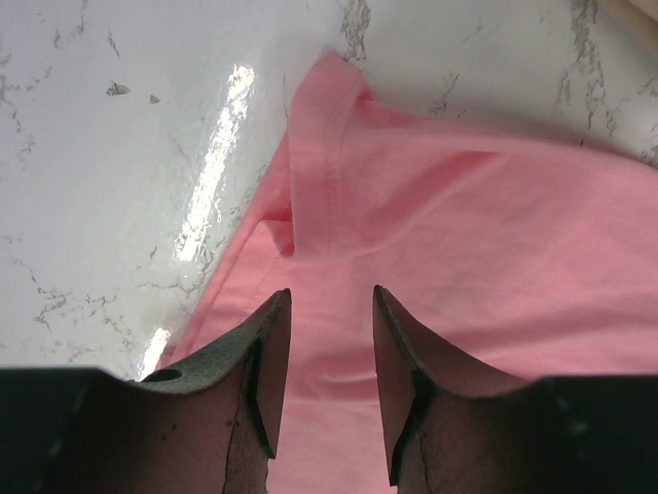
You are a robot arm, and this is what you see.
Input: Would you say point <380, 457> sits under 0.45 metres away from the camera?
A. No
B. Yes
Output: B.
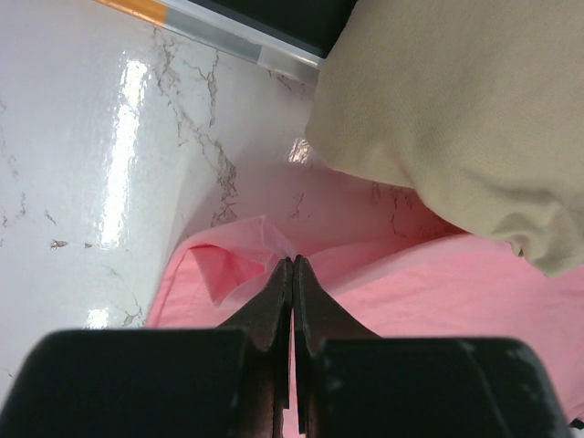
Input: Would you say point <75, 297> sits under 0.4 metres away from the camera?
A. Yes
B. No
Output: A.
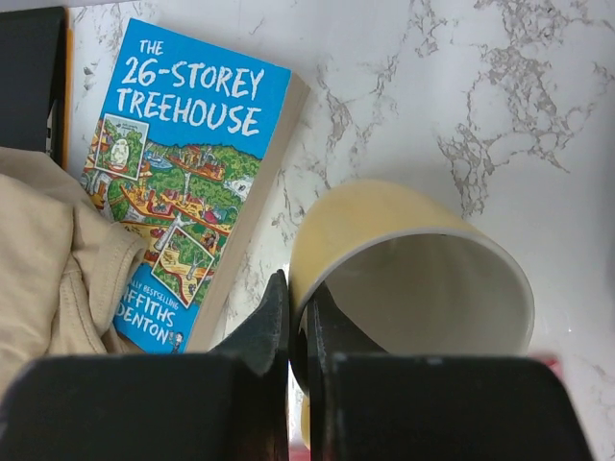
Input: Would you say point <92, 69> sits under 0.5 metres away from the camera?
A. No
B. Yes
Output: B.
